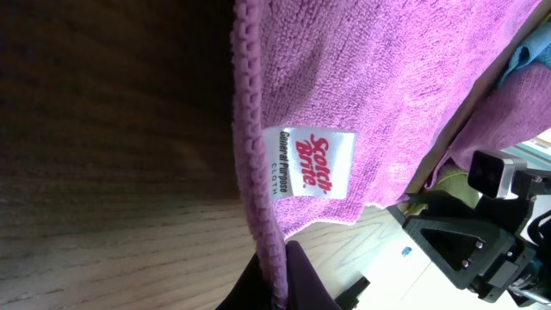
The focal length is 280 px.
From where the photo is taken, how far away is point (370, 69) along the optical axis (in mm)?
107

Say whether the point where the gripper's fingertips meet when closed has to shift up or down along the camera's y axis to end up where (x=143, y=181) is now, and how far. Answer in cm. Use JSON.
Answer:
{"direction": "up", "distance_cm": 2.7}

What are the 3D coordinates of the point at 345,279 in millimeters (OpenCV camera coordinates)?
(111, 202, 455)

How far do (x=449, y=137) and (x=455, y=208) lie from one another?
139mm

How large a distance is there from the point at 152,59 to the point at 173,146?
0.022 meters

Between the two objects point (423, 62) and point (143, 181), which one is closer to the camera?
point (143, 181)

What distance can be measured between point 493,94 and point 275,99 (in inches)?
17.47

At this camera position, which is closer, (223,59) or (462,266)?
(223,59)

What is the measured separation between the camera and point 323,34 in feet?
0.262

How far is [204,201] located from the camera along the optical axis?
0.290 feet

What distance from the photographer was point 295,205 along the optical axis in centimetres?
12.6

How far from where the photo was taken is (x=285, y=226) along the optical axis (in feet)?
0.418

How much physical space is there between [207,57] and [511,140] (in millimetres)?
505

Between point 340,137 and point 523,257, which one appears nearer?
point 340,137

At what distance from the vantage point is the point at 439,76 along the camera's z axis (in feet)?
0.494

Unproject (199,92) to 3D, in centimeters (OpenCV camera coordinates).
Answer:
(-1.8, -1.5, 6.5)

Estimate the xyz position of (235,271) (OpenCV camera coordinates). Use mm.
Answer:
(-21, 57, 137)

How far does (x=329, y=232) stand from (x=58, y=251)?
0.587 feet

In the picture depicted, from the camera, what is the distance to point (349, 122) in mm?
118

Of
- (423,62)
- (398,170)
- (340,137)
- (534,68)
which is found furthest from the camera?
(534,68)

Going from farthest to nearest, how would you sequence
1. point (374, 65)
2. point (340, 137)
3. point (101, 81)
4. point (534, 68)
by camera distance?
point (534, 68) > point (374, 65) > point (340, 137) > point (101, 81)

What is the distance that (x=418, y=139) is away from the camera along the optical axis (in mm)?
192

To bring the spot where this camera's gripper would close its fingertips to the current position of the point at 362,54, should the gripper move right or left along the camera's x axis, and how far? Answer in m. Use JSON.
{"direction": "right", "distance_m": 0.031}

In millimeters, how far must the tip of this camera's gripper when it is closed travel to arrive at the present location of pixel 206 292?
52

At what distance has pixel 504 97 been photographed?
0.380 m

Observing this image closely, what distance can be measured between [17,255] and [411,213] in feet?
1.001

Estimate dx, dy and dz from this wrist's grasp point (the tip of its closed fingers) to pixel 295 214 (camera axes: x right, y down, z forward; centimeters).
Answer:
(0.9, -0.6, 3.6)
